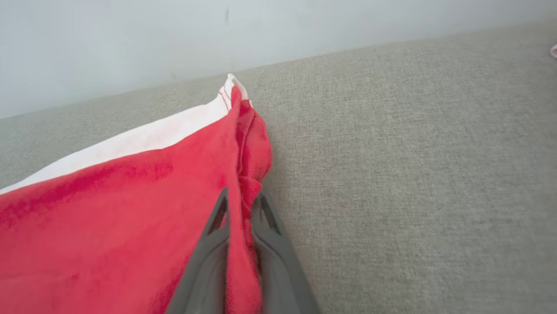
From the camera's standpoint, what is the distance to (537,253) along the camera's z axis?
0.107 meters

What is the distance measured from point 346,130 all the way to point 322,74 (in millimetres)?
76

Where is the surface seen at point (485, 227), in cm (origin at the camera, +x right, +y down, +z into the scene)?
(8.7, 3.0, 11.8)

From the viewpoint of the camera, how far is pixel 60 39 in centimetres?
39.8

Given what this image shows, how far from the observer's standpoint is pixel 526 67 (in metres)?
0.184

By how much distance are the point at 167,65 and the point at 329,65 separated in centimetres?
28.6

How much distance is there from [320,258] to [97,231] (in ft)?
0.437

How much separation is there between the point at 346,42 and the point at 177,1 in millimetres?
226

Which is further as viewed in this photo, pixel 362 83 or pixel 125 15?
pixel 125 15

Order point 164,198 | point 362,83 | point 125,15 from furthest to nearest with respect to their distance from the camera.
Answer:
point 125,15
point 362,83
point 164,198

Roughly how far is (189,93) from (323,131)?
15.7cm

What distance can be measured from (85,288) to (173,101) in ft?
0.623

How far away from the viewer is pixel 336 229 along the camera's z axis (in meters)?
0.131

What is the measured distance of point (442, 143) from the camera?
0.153 m

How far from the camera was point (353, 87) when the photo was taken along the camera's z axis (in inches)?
8.21

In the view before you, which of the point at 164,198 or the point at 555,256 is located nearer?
the point at 555,256

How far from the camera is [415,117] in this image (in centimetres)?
17.2

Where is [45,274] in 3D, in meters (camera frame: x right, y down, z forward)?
(-0.134, 0.067, 0.136)

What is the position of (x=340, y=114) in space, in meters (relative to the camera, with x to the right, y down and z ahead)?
(0.041, -0.028, 0.189)

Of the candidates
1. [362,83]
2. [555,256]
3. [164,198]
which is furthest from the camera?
[362,83]

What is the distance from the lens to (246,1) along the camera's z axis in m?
0.355

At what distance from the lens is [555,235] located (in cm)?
11.0

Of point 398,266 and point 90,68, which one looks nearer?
point 398,266
